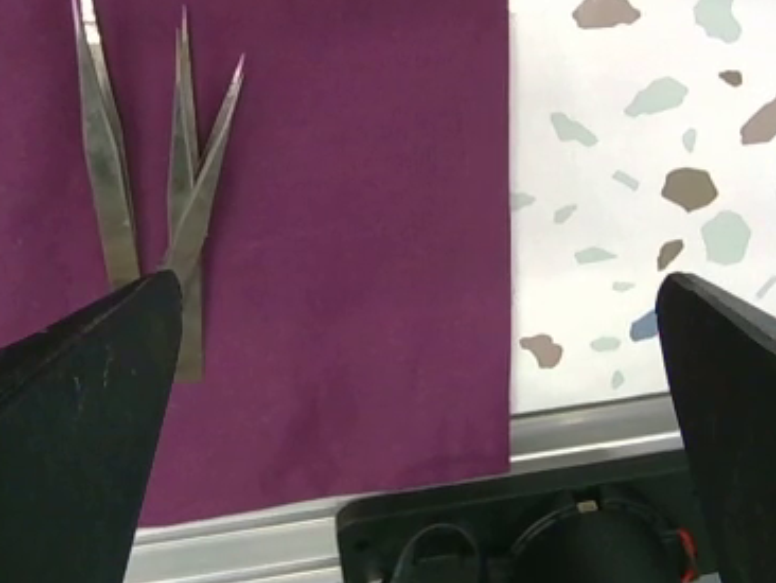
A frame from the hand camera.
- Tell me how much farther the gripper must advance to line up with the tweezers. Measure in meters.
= 0.081
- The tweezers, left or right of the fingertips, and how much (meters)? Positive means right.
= -0.067
